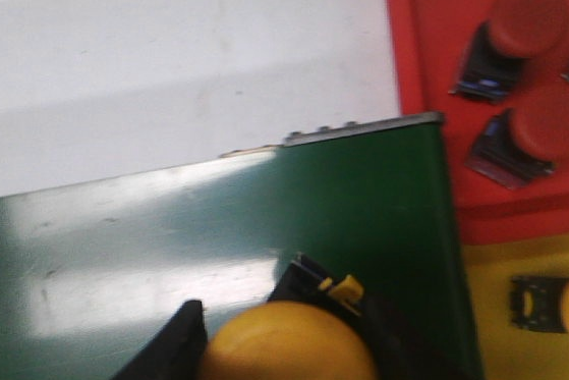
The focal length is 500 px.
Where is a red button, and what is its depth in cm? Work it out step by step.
Pixel: (530, 13)
Edges: (489, 19), (568, 19)
Apparent size = 568 - 489 = 79 px
Physical size ~ 3.7 cm
Distance from the camera = focal length * physical size / apparent size = 500 * 3.7 / 79 = 23.4 cm
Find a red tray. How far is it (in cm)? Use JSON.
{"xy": [438, 5], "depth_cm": 32.7}
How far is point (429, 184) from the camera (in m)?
0.242
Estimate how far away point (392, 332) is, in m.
0.095
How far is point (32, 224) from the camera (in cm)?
24.9
